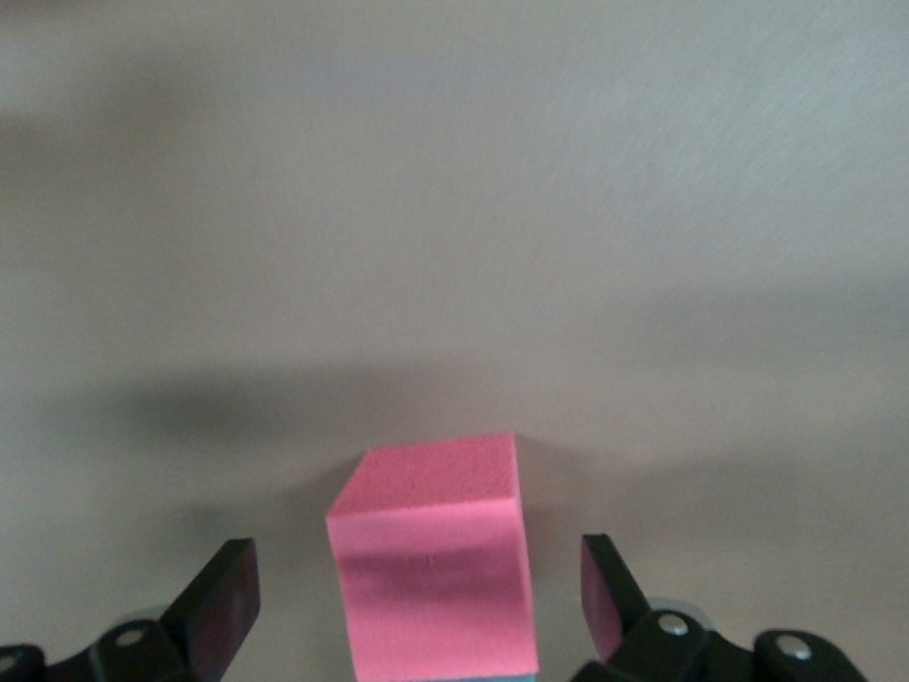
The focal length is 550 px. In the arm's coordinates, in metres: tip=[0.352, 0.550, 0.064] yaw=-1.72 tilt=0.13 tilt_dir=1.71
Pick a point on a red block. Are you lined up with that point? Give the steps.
Red block: pixel (433, 554)
Spot straight below the gripper: (421, 543)
Offset right in the picture ≈ 0.005 m
Offset up in the picture ≈ 0.000 m
Picture right, in the arm's axes = (cos(yaw), sin(yaw)) = (cos(-1.72), sin(-1.72)) = (-0.149, -0.989)
Picture up, in the arm's axes = (-sin(yaw), cos(yaw)) = (0.989, -0.149)
Move = offset right · picture right + offset up · picture up = 0.005 · (-0.149, -0.989) + 0.000 · (0.989, -0.149) = (-0.001, -0.005) m
Target = tip + move = (0.352, 0.550) + (-0.001, -0.005) = (0.351, 0.545) m
Length of the move = √((-0.001)² + (-0.005)²) = 0.005 m
Lined up (within 0.02 m)? 0.005 < 0.02, so yes
